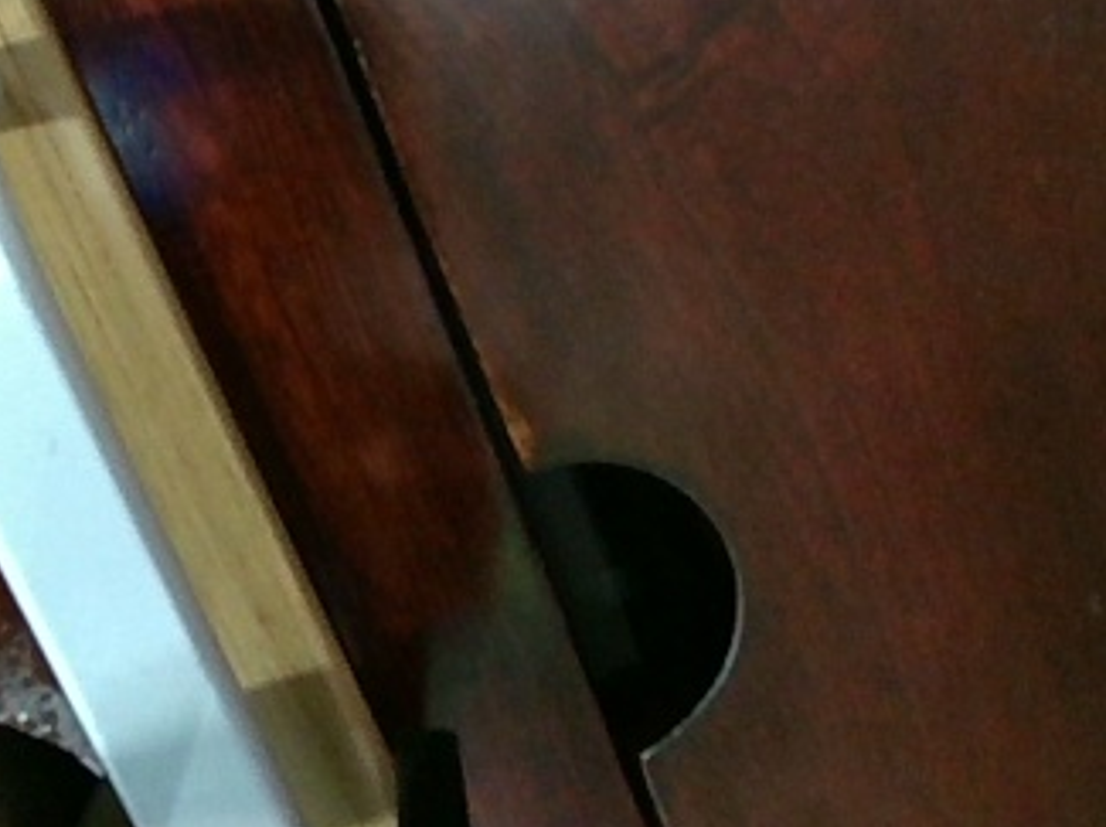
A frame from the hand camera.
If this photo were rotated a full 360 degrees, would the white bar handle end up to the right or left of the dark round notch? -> left
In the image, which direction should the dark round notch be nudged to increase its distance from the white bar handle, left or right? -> right
